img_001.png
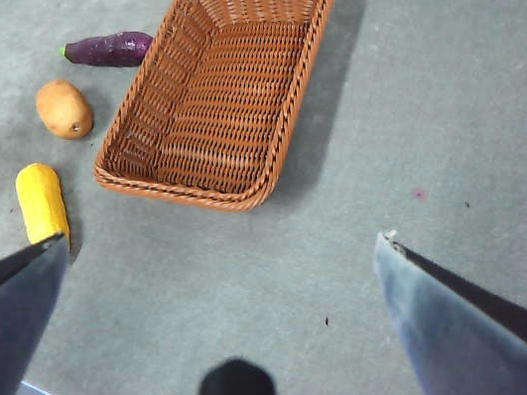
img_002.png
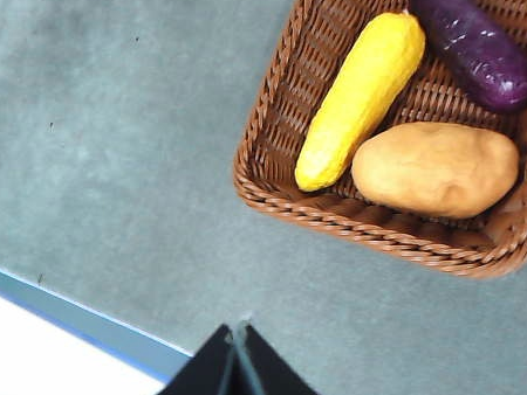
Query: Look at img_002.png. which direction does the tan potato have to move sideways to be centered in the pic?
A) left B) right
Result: A
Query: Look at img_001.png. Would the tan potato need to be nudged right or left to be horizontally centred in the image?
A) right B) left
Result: A
